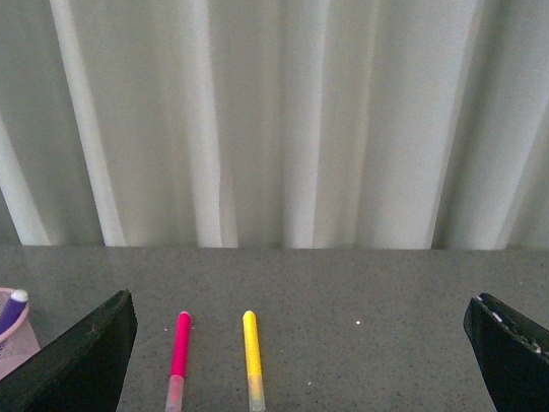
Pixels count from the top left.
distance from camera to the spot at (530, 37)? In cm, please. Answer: Close to 50.8 centimetres.
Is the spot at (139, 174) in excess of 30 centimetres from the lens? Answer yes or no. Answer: yes
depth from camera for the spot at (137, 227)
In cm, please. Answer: 64.5 centimetres from the camera.
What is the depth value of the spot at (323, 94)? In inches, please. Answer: I'd estimate 20.6 inches.
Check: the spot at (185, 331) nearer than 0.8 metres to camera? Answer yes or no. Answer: yes
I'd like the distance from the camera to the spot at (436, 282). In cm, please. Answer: I'd say 57.1 centimetres.
